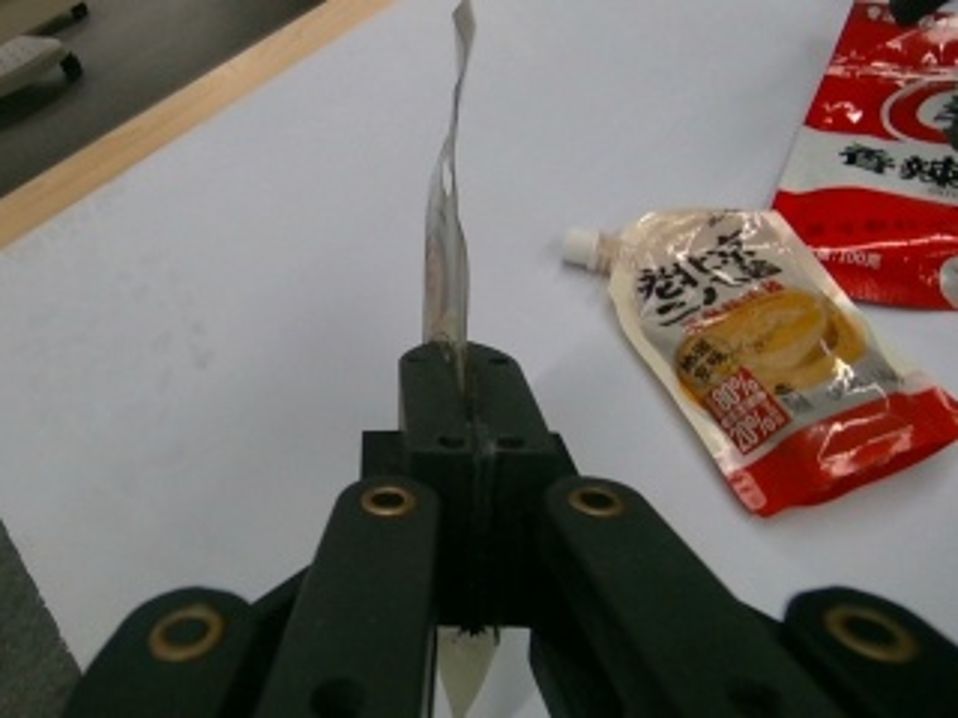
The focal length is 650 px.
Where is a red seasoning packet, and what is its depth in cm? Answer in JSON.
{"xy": [815, 414], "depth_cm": 24.7}
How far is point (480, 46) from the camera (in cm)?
46.8
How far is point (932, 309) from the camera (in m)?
0.293
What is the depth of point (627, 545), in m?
0.065
